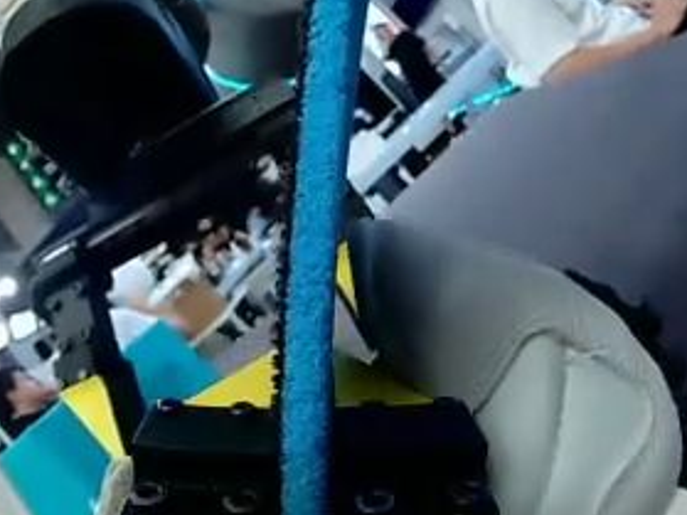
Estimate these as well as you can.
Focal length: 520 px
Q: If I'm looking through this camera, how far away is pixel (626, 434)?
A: 0.088 m
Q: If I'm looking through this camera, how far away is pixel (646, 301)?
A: 0.202 m
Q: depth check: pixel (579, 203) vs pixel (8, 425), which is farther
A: pixel (8, 425)
